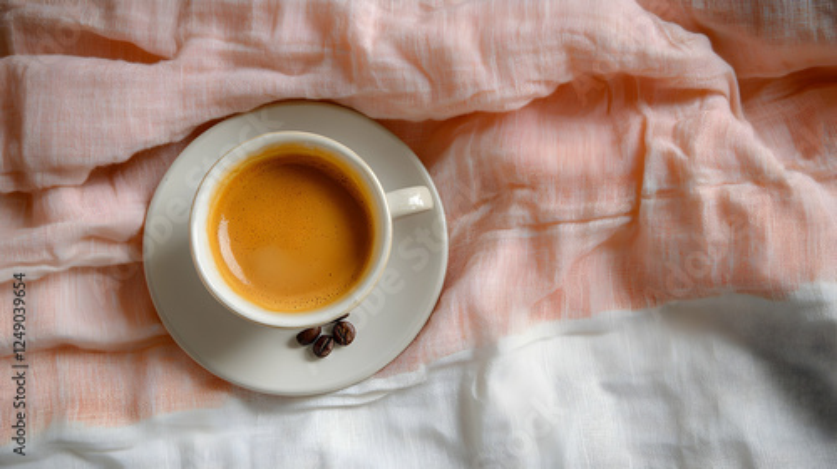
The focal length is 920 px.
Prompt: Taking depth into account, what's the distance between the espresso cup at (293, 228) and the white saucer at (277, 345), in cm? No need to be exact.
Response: 5 cm

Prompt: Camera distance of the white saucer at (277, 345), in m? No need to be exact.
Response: 0.41 m

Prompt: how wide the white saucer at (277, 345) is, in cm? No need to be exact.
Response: 13 cm

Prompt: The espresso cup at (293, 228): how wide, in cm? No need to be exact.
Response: 9 cm

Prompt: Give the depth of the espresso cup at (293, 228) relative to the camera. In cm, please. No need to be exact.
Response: 41 cm

